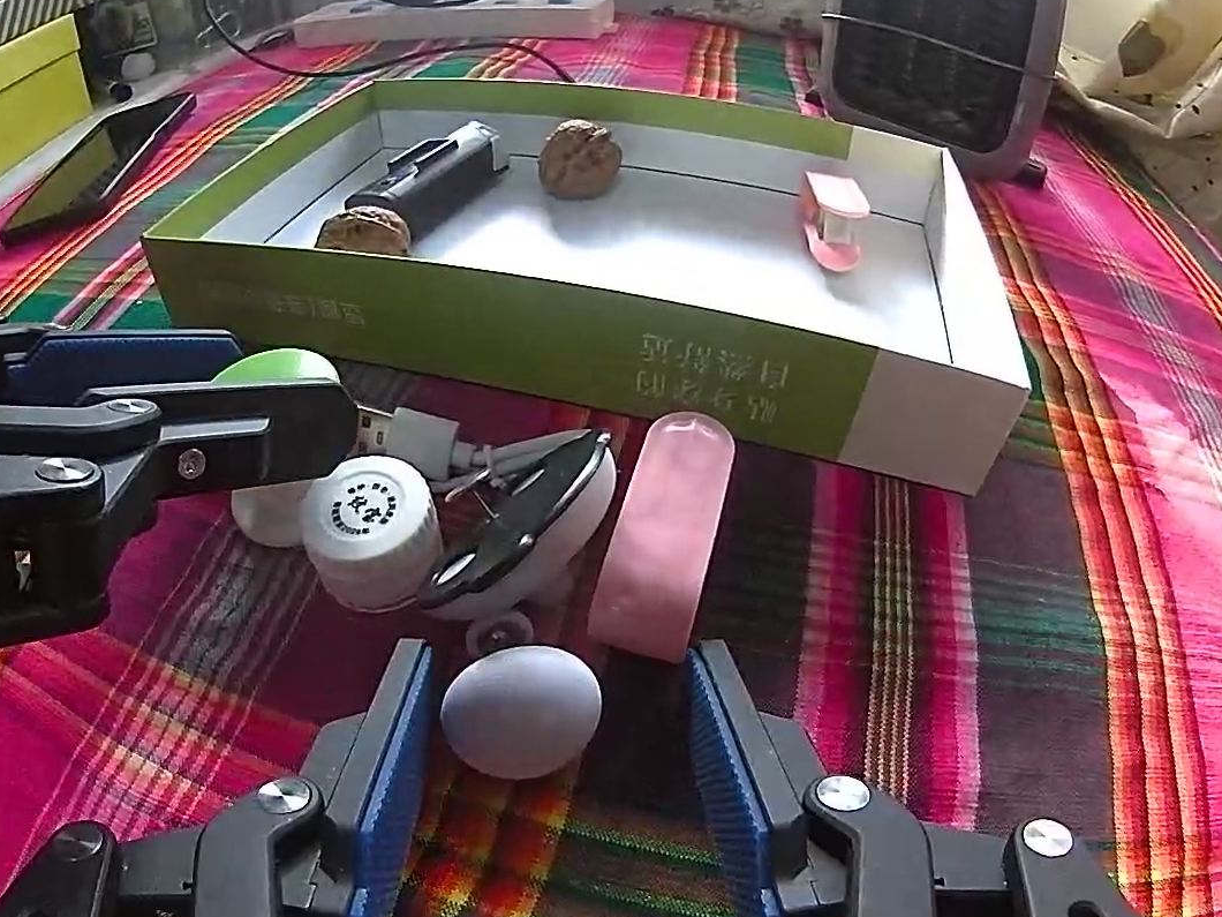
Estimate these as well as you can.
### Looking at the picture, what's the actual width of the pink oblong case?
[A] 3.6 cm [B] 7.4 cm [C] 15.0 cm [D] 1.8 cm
D

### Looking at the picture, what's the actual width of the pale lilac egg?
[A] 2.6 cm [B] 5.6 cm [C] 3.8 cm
A

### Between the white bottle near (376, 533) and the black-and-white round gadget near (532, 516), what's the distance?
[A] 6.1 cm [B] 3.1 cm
B

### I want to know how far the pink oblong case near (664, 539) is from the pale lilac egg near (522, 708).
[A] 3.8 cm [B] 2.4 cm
A

